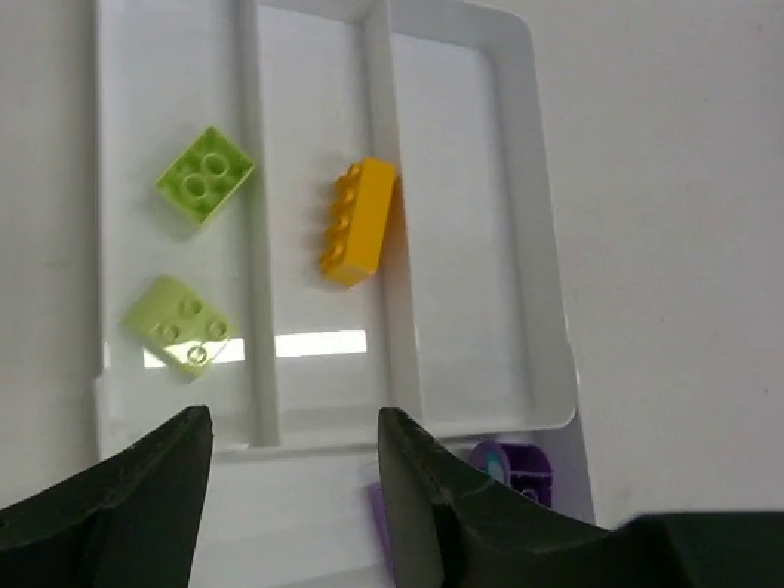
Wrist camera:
**Scanning the photo from top to bottom, which of the yellow brick seen at (349,259) or the green brick seen at (211,169) would you reach first?
(A) the yellow brick
(B) the green brick**
B

**If a gradient fades the image to black at its bottom edge, which of the yellow brick seen at (349,259) or the green brick seen at (211,169) would be dimmed more?
(A) the yellow brick
(B) the green brick**
A

**If this image were projected onto a thin translucent screen, which side of the green brick seen at (211,169) would the yellow brick seen at (349,259) seem to be on, left or right, to someone standing behind the screen?
(A) left
(B) right**
A

**Which direction, left or right, would a camera pan that heads away from the green brick seen at (211,169)?
(A) right
(B) left**
A

